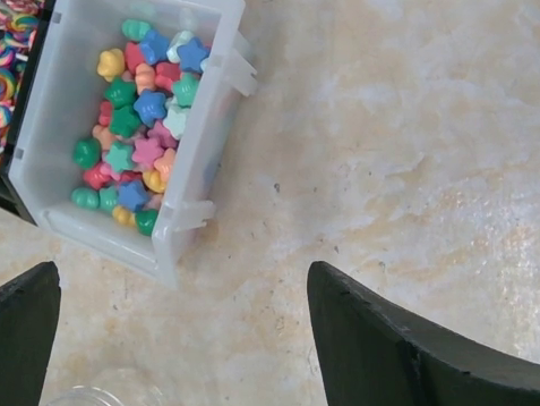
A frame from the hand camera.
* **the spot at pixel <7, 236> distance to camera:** 392 millimeters
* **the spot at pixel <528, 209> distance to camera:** 308 millimeters
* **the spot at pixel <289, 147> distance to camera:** 338 millimeters
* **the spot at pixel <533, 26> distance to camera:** 307 millimeters
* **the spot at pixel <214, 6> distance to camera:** 267 millimeters
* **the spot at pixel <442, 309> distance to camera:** 318 millimeters
